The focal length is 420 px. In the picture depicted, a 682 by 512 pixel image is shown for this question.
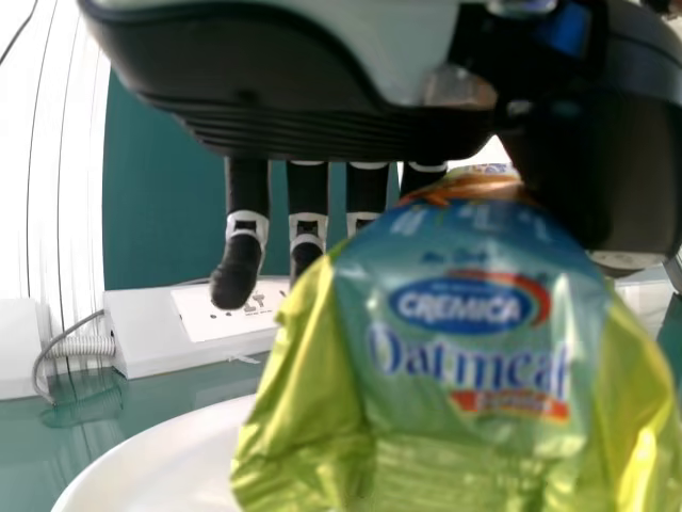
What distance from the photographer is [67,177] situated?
1.456 feet

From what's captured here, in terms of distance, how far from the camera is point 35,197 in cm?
41.5

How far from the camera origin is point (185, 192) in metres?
0.56

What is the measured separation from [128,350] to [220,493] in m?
0.30

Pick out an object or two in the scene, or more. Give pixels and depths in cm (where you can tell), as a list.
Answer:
- packet (469, 373)
- white plate (176, 459): 19.2 cm

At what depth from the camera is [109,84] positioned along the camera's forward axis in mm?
487

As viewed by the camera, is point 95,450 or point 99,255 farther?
point 99,255

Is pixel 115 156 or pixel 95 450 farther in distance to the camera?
pixel 115 156

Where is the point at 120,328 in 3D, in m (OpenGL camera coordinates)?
(-0.261, -0.094, -0.426)

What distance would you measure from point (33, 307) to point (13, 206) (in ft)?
0.41

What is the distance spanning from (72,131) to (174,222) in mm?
184

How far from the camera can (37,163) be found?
0.42 metres

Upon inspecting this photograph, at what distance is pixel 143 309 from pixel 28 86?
0.33 meters

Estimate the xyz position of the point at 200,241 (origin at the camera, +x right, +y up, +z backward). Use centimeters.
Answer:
(-20.8, 0.5, -56.2)

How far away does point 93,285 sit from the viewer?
0.45 metres

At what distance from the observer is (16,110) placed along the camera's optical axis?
0.40 metres

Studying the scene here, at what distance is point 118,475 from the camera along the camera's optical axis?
16.0 centimetres
